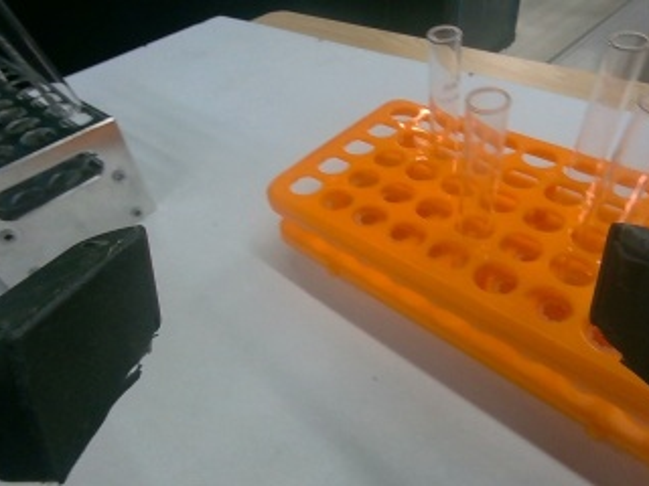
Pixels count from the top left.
Let me check the distance from the spot at x=536, y=227 to the metal rack near x=23, y=173. (in centimeters) Format: JSON
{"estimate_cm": 27.1}

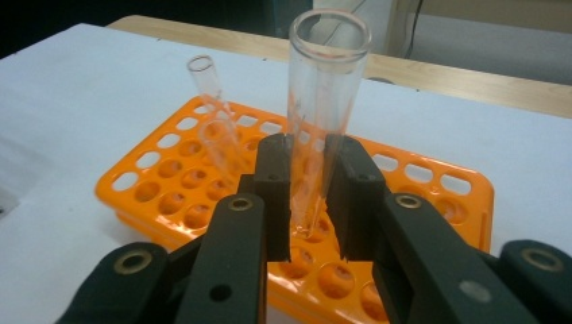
Let me check the distance from the spot at x=182, y=101 to the spot at x=286, y=16. (in centimeters) Format: JSON
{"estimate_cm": 154.3}

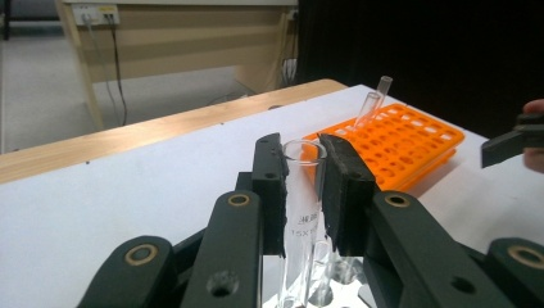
Let me check the distance from the spot at x=30, y=84 to the spot at x=311, y=112. (in centimeters) Format: JSON
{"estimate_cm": 242.9}

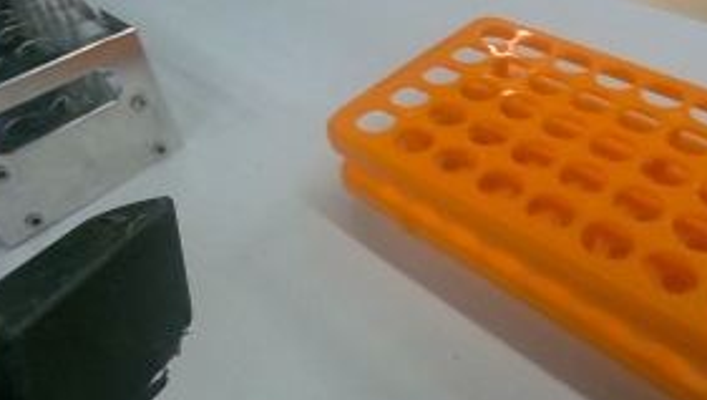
Let me check the distance from the orange rack near x=590, y=187 to the spot at x=534, y=366. (in centimeters) Format: JSON
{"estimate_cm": 7.1}

